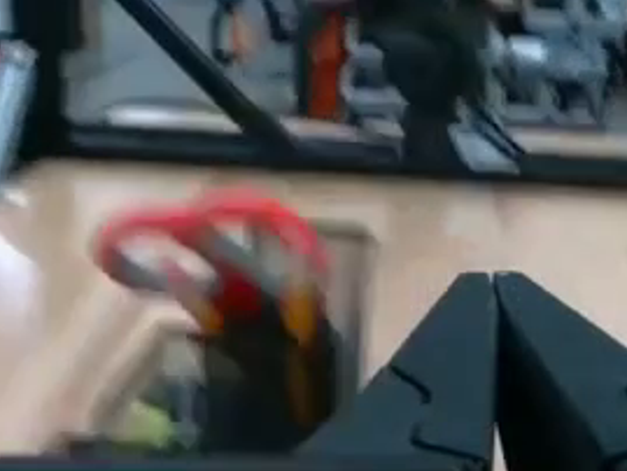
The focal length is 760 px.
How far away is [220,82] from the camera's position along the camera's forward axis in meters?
0.684

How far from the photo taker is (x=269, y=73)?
3084 mm

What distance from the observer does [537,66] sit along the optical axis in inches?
84.41

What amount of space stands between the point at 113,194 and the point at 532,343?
60.2cm

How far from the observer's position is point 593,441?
0.195ft

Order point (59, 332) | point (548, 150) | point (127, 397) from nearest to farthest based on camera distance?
1. point (127, 397)
2. point (59, 332)
3. point (548, 150)

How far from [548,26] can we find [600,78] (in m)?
0.222

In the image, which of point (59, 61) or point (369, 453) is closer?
point (369, 453)

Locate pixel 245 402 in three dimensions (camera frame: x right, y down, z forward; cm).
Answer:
(-2.3, 6.0, 28.8)

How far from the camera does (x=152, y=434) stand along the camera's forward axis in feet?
1.141

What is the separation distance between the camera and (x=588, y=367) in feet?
0.236

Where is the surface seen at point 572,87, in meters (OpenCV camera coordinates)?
(0.772, -0.441, 2.150)

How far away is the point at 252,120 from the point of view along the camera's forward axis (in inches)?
27.41

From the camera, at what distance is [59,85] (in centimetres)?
71.0

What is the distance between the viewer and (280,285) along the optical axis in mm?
268

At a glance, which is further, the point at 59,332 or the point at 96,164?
the point at 96,164

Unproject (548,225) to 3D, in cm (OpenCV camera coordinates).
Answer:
(19.5, -0.9, 60.6)

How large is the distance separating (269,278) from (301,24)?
249mm

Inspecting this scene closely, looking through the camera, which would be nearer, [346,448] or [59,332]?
[346,448]

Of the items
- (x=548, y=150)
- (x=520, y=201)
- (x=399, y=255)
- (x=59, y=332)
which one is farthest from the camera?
(x=548, y=150)

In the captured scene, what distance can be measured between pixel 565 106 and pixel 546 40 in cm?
21.0

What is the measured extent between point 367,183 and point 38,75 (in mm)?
309

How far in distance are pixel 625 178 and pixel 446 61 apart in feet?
0.656
